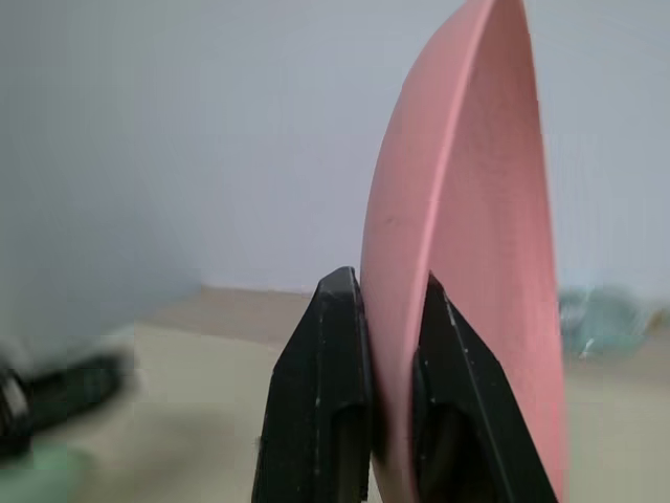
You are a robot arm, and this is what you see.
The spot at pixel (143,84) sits 0.825 m from the camera.
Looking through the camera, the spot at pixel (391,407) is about 0.062 m away.
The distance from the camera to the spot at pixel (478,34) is 0.070 m.
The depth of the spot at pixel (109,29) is 0.818 m.
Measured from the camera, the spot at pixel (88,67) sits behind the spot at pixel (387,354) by 0.798 m.
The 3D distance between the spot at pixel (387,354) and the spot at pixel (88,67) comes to 1.033 m.
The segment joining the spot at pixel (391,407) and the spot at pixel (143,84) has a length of 0.927 m.
